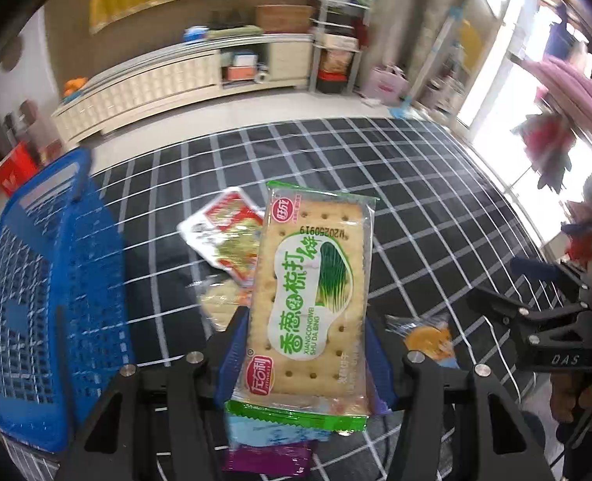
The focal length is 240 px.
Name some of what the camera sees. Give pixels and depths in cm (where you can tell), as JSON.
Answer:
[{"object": "green-edged soda cracker pack", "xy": [308, 298], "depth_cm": 11.0}, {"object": "blue plastic basket", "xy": [46, 291]}]

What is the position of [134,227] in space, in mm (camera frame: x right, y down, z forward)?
(-211, -19, 260)

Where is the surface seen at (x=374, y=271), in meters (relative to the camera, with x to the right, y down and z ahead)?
(0.086, 0.034, 0.252)

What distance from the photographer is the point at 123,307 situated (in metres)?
0.20

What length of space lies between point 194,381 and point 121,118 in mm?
1661

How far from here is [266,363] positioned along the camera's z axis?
0.321 feet

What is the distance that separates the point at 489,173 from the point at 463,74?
1298 millimetres

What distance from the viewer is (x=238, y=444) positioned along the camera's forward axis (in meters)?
0.14

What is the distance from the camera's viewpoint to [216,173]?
1.039ft

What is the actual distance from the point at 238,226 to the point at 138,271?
0.13 m

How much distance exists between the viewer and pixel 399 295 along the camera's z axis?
23.8 centimetres

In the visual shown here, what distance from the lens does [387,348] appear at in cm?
8.1

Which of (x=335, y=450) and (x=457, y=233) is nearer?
(x=335, y=450)

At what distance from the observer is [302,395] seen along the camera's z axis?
0.09 metres

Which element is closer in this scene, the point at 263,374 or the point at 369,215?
the point at 263,374

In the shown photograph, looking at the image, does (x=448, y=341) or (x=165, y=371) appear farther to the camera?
(x=448, y=341)

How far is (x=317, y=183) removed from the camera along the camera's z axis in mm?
317

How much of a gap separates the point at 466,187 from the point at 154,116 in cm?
165.7
